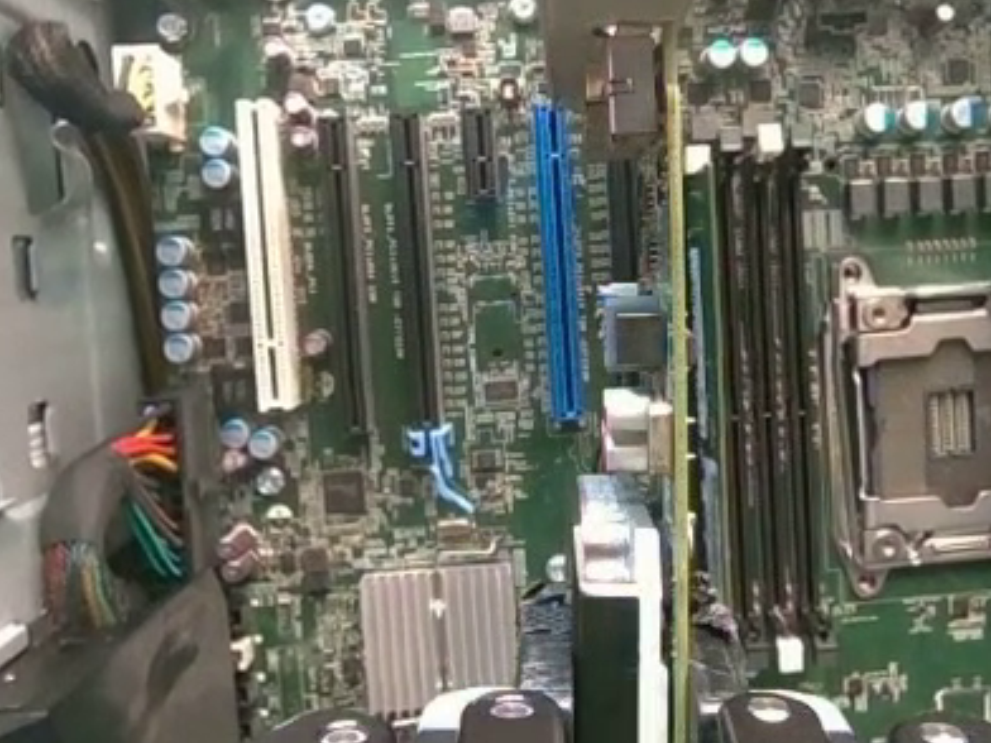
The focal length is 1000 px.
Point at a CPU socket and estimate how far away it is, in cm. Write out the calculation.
Location: (949, 380)
Opposite edges: (940, 286), (955, 559)
Size in the image = sqrt((955 - 940)**2 + (559 - 286)**2) = 273 px
Real size ~ 8.3 cm
Depth = focal length * real size / size in the image = 1000 * 8.3 / 273 = 30.4 cm
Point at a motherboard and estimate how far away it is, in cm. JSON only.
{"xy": [956, 440], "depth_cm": 30.2}
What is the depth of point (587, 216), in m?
0.292
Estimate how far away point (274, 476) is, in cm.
28.8
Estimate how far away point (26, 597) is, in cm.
21.3
